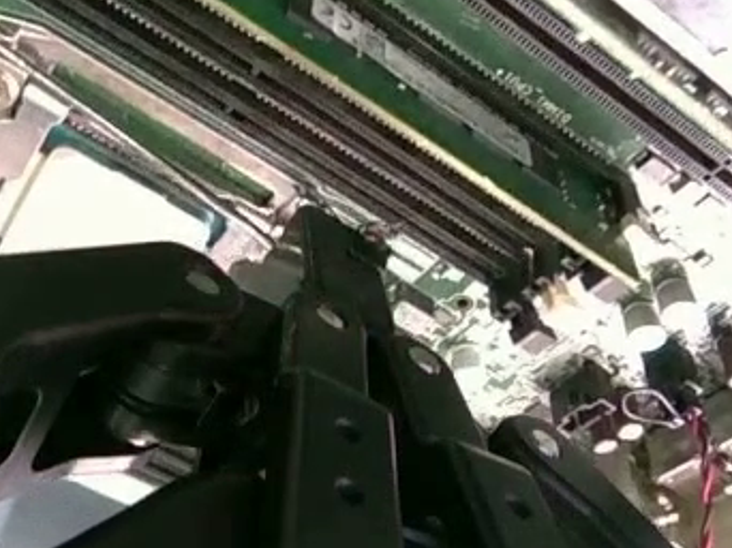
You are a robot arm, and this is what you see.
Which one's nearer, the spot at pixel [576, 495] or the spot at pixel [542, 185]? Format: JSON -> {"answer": "spot at pixel [576, 495]"}
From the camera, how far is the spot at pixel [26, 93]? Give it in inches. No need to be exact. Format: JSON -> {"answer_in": 6}
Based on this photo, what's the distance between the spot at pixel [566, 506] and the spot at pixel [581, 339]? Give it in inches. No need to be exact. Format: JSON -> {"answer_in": 4}
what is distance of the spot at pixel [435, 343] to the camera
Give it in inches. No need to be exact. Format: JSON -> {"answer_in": 8}
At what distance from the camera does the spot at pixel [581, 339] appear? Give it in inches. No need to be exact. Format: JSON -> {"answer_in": 8}
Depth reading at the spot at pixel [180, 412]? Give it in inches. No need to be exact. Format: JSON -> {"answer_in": 4}
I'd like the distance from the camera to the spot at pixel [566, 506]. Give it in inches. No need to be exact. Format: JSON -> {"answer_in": 4}
